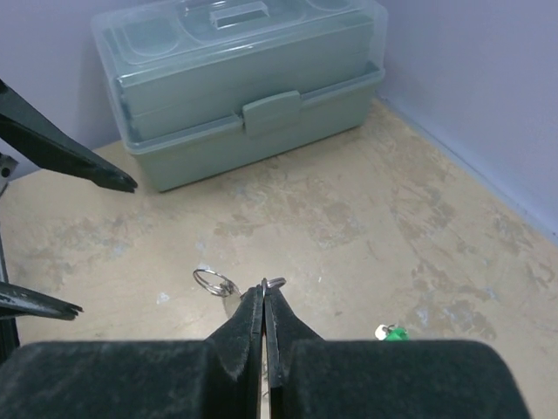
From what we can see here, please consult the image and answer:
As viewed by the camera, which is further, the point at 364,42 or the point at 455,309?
the point at 364,42

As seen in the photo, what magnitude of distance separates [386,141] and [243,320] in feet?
2.110

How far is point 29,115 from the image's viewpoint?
0.606 feet

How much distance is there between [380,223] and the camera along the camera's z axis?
0.579m

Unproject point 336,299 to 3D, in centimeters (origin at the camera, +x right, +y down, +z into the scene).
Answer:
(7.7, 12.0, 50.3)

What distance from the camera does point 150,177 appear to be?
22.55 inches

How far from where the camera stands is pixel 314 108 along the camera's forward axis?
60.1cm

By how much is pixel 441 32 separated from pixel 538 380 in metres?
0.525

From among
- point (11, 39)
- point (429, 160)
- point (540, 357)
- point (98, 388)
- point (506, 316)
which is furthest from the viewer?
point (429, 160)

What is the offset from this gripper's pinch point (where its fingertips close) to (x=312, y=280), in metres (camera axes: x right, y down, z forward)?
(0.051, 0.069, 0.372)

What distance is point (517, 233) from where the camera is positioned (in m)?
0.570

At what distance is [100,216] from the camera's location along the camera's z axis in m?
0.588

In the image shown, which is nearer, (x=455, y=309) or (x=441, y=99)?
(x=455, y=309)

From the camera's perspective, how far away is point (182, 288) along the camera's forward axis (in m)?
0.512

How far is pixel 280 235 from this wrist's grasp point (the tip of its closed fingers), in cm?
41.9

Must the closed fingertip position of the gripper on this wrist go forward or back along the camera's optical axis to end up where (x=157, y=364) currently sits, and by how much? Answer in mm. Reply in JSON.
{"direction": "back", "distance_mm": 115}

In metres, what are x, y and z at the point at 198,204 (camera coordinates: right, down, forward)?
(-0.129, -0.008, 0.601)

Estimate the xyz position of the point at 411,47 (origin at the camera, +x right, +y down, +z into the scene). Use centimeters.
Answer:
(24.0, -29.3, 69.2)

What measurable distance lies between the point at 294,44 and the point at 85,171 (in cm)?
40.6

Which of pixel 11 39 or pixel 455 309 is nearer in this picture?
pixel 455 309

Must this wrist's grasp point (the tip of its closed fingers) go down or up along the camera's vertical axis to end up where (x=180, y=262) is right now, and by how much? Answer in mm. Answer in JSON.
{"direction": "down", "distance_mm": 47}

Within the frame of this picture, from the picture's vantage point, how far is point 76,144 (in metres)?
0.196

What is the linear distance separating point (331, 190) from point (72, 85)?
462 mm

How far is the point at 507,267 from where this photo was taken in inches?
20.98

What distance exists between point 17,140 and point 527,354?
55.5 centimetres

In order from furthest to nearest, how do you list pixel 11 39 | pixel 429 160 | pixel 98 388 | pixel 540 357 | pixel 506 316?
pixel 429 160, pixel 11 39, pixel 506 316, pixel 540 357, pixel 98 388

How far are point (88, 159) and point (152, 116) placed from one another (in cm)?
33.1
